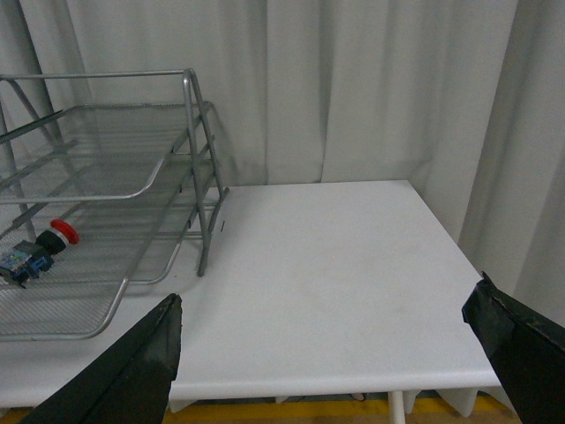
[request] How far do the arm's fingertips sit from the button at (38, 252)?
[reply] 39.0 cm.
